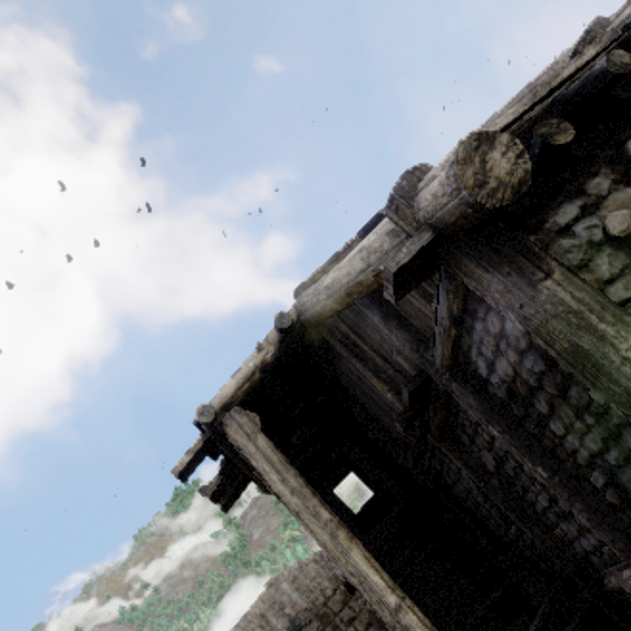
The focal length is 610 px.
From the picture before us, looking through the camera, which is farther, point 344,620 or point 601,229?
point 344,620

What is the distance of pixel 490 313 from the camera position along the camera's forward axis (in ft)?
16.7

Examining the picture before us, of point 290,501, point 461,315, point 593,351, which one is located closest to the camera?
point 593,351

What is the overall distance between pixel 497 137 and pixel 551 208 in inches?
38.8

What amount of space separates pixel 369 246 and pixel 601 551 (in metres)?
4.25

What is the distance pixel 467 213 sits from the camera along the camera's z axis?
411 centimetres

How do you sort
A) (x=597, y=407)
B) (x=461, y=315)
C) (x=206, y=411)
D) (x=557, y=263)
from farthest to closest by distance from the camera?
1. (x=206, y=411)
2. (x=461, y=315)
3. (x=597, y=407)
4. (x=557, y=263)

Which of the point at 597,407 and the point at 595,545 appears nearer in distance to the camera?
the point at 597,407

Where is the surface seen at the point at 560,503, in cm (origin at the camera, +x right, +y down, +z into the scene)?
(279, 211, 660)

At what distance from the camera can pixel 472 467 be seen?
8360mm

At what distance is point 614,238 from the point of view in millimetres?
4387

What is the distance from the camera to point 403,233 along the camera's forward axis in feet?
16.7

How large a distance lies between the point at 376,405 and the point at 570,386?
6.20m

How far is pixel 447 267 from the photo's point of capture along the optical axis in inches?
188

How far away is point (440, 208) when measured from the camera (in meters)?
4.32

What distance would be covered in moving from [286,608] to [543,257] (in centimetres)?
4086

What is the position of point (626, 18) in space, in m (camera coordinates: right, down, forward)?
(2.74, -2.61, 5.04)

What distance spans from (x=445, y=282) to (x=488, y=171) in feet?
4.63

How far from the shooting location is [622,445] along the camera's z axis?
15.1ft

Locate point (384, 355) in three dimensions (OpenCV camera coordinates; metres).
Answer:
(1.02, 0.56, 8.55)

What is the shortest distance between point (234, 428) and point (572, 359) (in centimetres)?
634

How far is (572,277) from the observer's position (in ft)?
13.7

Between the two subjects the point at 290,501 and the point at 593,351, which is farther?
the point at 290,501
